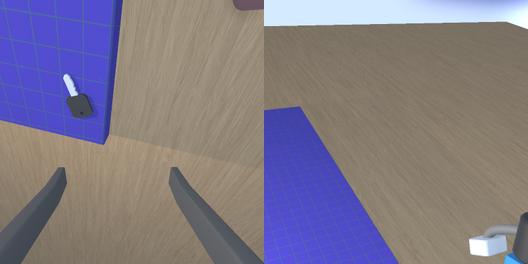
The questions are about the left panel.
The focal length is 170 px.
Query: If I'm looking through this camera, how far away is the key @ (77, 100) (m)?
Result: Around 0.20 meters.
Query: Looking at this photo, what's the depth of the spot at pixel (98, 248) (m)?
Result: Around 1.87 meters.
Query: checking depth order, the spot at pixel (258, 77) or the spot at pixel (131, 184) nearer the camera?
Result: The spot at pixel (258, 77).
